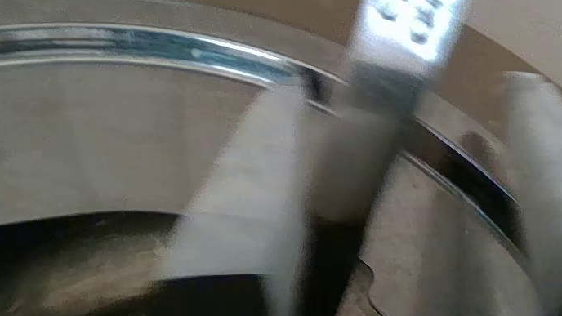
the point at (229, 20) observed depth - 12.5 centimetres.
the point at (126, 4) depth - 12.4 centimetres.
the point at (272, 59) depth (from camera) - 12.3 centimetres.
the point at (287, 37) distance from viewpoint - 12.4 centimetres.
